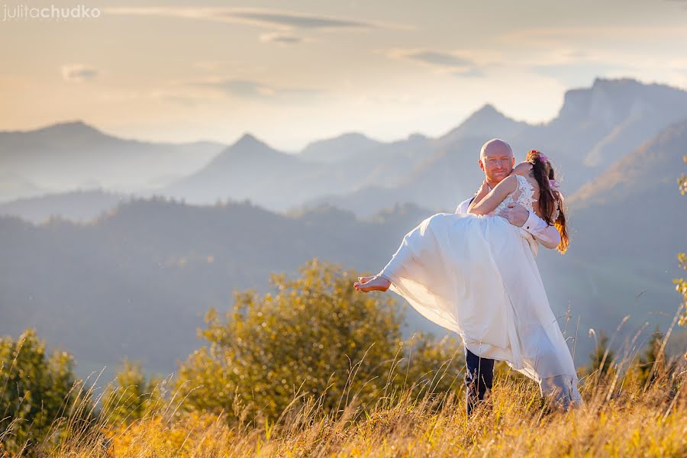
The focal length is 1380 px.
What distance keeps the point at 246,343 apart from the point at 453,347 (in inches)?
302

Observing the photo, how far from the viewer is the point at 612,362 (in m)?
7.75

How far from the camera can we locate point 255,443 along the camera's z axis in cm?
860

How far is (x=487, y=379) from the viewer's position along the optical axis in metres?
9.53

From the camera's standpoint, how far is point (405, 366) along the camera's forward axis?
46719mm

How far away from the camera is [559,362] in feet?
29.2

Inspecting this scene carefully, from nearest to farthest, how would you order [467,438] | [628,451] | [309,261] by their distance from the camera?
1. [628,451]
2. [467,438]
3. [309,261]

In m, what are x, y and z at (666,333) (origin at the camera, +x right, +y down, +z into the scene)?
(1.96, 0.63, 8.35)

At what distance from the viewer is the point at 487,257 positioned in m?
9.21

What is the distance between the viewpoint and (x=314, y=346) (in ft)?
145

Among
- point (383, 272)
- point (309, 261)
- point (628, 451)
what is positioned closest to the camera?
point (628, 451)

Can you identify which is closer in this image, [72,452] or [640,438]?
[640,438]

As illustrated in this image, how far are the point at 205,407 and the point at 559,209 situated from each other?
3659 centimetres

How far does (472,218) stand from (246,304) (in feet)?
136

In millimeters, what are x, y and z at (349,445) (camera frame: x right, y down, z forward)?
(34, 1150, 7336)

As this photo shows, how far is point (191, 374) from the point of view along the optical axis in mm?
51156

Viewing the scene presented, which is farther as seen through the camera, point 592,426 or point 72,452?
point 72,452

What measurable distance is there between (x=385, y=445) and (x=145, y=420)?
2.23m

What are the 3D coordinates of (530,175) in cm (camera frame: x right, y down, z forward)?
(131, -38, 970)

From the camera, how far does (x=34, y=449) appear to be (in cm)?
825

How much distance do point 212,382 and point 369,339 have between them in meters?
5.38

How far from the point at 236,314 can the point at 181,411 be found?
14.8ft

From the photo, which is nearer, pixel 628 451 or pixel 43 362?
pixel 628 451
